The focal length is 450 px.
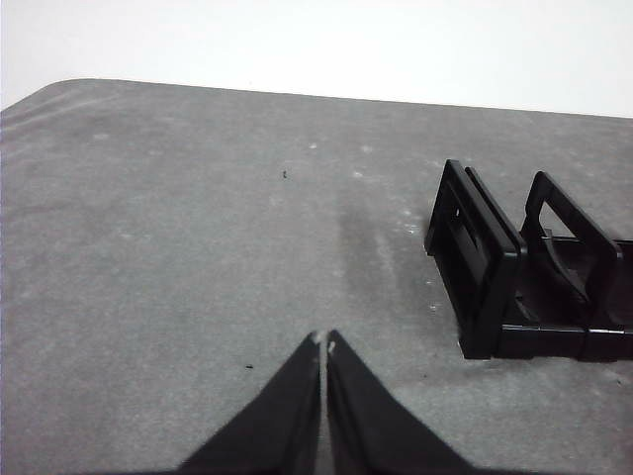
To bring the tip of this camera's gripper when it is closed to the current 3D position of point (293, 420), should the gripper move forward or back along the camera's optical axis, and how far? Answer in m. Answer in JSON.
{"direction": "back", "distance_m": 0.044}

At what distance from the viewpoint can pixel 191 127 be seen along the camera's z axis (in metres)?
0.555

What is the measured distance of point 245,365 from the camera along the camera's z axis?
10.12 inches

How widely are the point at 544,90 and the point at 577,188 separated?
0.277 meters

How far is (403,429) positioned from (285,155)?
449 millimetres

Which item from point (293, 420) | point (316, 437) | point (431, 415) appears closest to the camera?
point (293, 420)

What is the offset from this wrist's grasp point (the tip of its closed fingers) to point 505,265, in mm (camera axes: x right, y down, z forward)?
(94, -15, 111)

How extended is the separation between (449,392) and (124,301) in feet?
0.686

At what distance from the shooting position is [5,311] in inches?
10.96

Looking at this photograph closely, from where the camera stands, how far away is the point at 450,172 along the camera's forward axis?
320 millimetres

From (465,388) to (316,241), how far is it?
163 mm

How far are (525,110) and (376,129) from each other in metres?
0.279

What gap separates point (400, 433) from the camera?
7.5 centimetres

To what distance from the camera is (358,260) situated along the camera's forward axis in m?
0.349

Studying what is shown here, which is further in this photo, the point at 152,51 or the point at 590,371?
the point at 152,51

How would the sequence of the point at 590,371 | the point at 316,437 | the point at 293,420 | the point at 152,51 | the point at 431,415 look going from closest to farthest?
the point at 293,420
the point at 316,437
the point at 431,415
the point at 590,371
the point at 152,51

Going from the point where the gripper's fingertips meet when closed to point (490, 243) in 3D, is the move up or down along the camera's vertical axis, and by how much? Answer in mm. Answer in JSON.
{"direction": "up", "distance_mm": 26}

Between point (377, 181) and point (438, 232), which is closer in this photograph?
point (438, 232)

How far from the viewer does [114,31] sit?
64.9 cm

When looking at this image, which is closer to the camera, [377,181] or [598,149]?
[377,181]

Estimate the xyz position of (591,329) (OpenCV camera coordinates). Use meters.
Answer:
(0.160, 0.054, 0.269)

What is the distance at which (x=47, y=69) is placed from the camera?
2.220ft

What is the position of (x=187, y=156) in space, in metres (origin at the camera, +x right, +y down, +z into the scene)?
(-0.146, -0.087, 0.483)

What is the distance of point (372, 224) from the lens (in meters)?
0.396

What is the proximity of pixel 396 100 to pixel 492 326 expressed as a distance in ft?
1.694

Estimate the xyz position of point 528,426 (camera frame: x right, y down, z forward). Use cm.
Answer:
(10.8, 9.9, 23.7)

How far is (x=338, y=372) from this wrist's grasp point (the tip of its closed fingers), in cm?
2.6
